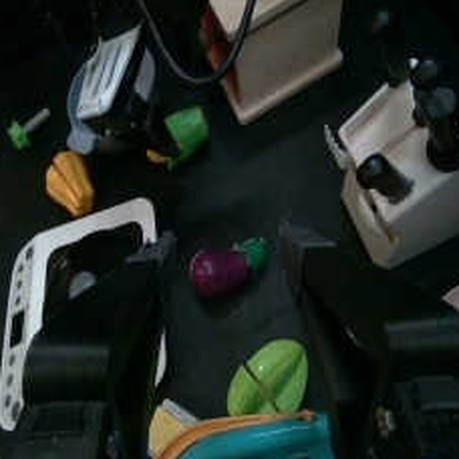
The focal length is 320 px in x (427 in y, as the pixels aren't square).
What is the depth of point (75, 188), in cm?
36.4
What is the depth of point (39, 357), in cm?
7.0
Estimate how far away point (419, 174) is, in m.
0.21
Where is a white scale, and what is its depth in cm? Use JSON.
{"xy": [27, 300], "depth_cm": 33.1}
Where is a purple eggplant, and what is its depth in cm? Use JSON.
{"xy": [214, 272], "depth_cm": 30.4}
